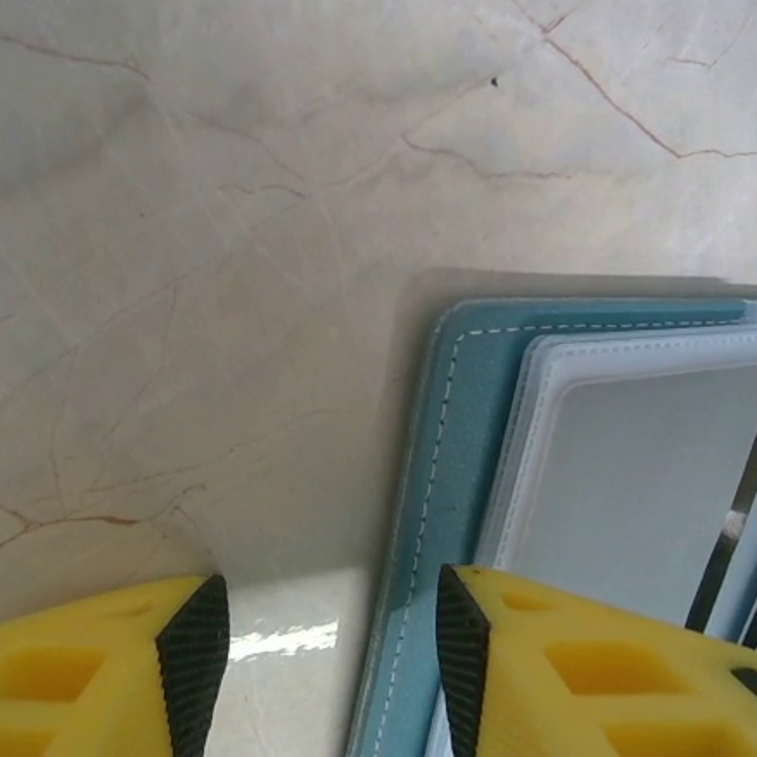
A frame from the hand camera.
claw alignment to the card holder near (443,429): Right by 0.6 in, up by 0.9 in
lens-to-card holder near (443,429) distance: 3.5 in
